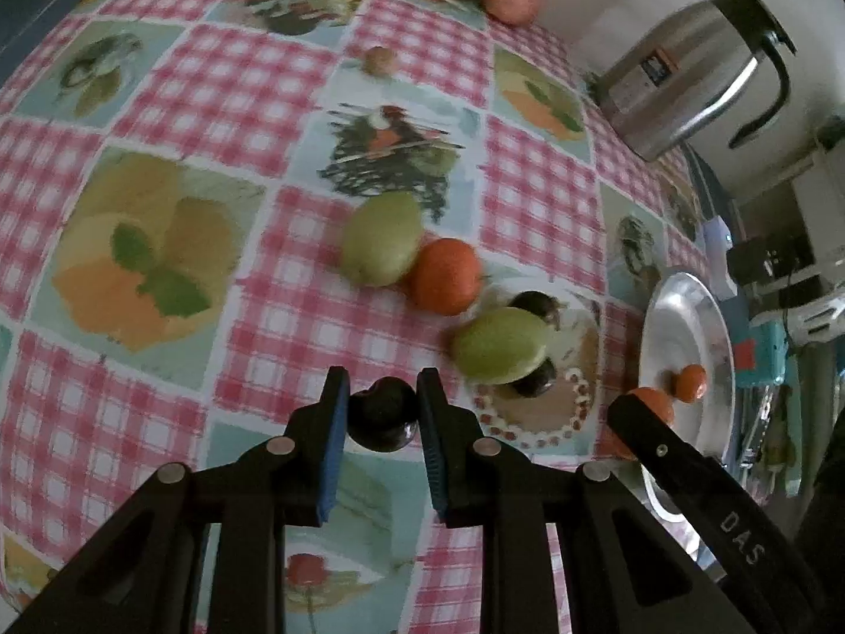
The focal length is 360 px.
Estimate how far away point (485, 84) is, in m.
0.27
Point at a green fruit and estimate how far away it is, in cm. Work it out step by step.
Location: (383, 232)
Edges: (377, 286), (388, 192)
Apparent span = √((388 - 377)² + (286 - 192)²) = 95 px
True span ≈ 4.7 cm
Distance = focal length × true span / apparent span = 360 × 4.7 / 95 = 17.8 cm
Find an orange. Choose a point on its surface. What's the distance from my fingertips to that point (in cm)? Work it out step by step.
Where the fingertips would meet: pixel (377, 376), depth ≈ 13.1 cm
Orange: pixel (446, 272), depth ≈ 17.1 cm
Forward = object depth - fingertip depth = 17.1 - 13.1 = 4.0 cm
Right of the fingertips ≈ 3.3 cm
Down from the fingertips ≈ -3.9 cm
Distance = √(forward² + right² + down²) = √(4.0² + 3.3² + (-3.9)²) = 6.5 cm
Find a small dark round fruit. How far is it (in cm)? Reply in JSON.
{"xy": [383, 413], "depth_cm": 10.8}
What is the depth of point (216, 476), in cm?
6.4
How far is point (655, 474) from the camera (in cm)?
9.8
